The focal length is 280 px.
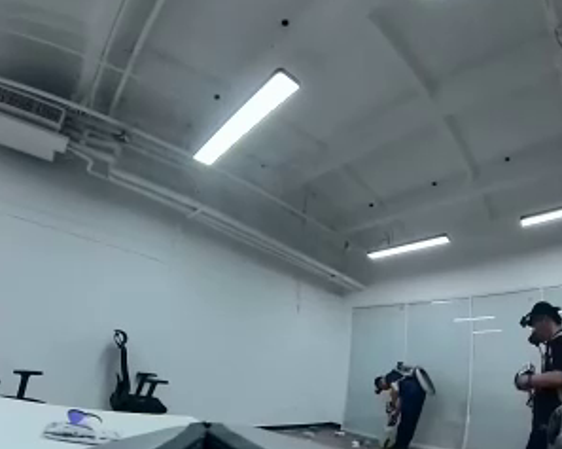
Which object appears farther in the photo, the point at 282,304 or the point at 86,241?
the point at 282,304

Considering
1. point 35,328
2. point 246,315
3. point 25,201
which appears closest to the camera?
point 35,328

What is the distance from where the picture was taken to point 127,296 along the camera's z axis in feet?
9.356

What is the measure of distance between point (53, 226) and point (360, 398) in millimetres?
5403

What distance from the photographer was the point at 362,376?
474.1 cm

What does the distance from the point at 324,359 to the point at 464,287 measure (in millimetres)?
2634

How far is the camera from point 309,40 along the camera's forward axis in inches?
101.31

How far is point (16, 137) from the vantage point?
215.7 cm

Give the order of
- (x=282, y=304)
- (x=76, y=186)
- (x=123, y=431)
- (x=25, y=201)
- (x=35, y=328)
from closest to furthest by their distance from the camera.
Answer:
(x=123, y=431) → (x=35, y=328) → (x=25, y=201) → (x=76, y=186) → (x=282, y=304)

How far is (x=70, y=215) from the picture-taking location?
269.1 centimetres

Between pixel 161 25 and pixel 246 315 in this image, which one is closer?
pixel 161 25

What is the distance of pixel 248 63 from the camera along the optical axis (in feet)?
8.981

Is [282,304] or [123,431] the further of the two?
[282,304]

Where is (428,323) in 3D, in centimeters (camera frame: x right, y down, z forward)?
(249.4, 149.4, 451.2)

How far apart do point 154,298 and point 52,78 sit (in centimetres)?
274.8

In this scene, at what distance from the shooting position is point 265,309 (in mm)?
4249

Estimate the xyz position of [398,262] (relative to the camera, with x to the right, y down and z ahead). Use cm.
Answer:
(219.0, 63.7, 537.1)

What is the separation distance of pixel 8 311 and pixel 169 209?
2.330 m

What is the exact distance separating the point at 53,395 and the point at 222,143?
299.9 centimetres

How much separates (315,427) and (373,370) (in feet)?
4.671

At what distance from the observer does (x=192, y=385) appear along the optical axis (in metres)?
3.023

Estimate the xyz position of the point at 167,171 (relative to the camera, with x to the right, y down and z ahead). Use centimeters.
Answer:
(-140.9, -72.4, 351.1)

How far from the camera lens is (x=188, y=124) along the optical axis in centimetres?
336.6
